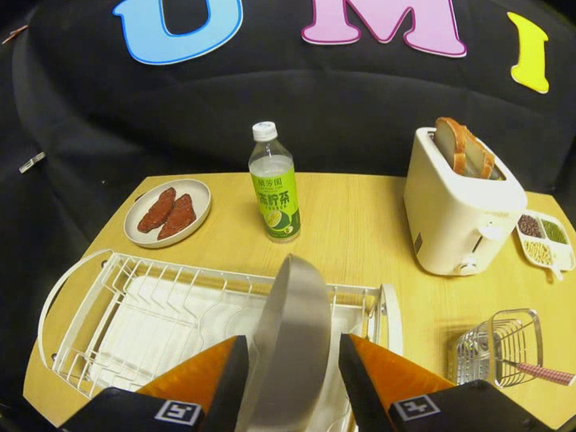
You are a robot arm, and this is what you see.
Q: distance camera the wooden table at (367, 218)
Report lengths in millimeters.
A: 462 mm
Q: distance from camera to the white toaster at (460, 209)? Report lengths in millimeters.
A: 253 mm
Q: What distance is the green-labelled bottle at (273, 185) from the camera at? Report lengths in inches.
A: 13.3 in
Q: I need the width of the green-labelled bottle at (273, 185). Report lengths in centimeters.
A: 5.6 cm
